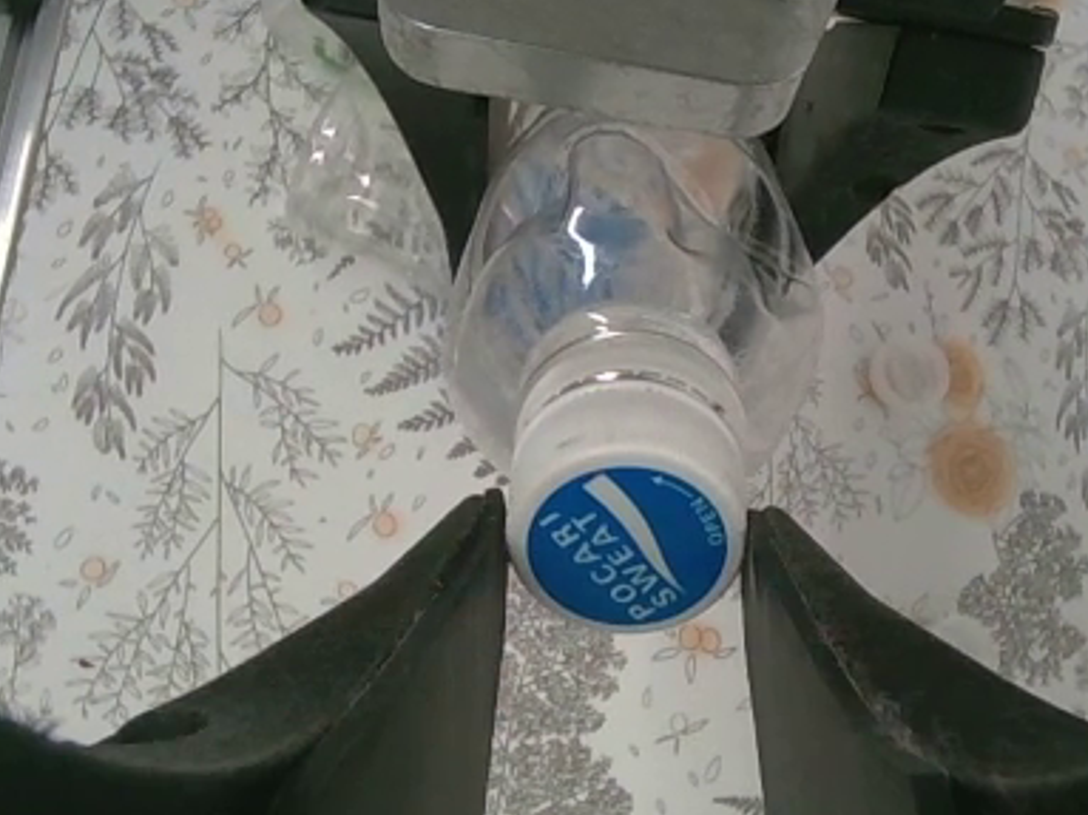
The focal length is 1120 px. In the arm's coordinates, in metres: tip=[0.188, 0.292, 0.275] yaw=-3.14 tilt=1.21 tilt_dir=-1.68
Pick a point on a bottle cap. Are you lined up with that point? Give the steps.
Bottle cap: at (626, 515)
Spot straight below the gripper: (623, 530)
Error right in the picture ≈ -0.004 m
Error up in the picture ≈ -0.001 m
Picture right, in the arm's axes = (cos(yaw), sin(yaw)) = (cos(-3.14), sin(-3.14)) = (-1.000, -0.002)
Picture up, in the arm's axes = (-sin(yaw), cos(yaw)) = (0.002, -1.000)
Move = error right · picture right + error up · picture up = -0.004 · (-1.000, -0.002) + (-0.001) · (0.002, -1.000) = (0.004, 0.001) m
New position = tip + move = (0.188, 0.292) + (0.004, 0.001) = (0.192, 0.293) m
Distance to move = √(0.004² + 0.001²) = 0.004 m
Lined up (within 0.02 m)? 0.004 < 0.02, so yes
